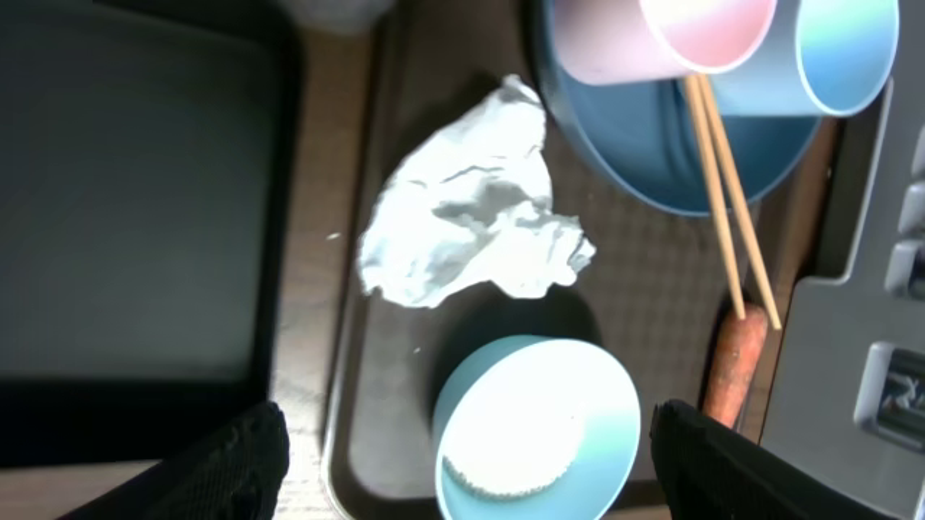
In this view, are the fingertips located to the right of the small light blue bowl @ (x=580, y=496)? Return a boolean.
False

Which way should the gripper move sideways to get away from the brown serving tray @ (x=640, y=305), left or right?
Left.

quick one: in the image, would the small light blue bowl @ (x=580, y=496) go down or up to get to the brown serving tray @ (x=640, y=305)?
Up.

